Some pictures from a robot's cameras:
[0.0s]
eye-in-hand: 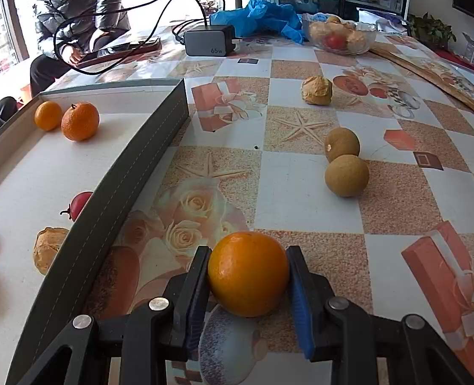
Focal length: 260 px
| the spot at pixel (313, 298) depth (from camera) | 8 cm |
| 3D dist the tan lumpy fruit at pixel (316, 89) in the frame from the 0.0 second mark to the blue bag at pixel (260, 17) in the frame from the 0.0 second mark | 25 cm |
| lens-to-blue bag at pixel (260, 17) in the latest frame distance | 36 cm |
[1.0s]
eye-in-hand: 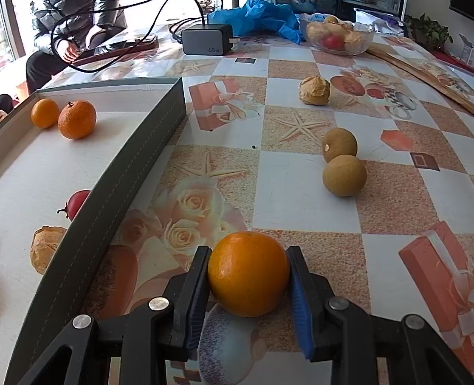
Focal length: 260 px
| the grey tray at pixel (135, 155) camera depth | 15 cm |
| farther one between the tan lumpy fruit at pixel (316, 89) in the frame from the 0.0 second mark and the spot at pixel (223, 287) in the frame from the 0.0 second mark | the tan lumpy fruit at pixel (316, 89) in the frame from the 0.0 second mark |
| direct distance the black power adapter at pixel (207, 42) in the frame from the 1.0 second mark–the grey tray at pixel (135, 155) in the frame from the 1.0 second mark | 25 cm |
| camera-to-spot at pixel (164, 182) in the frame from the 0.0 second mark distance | 17 cm |
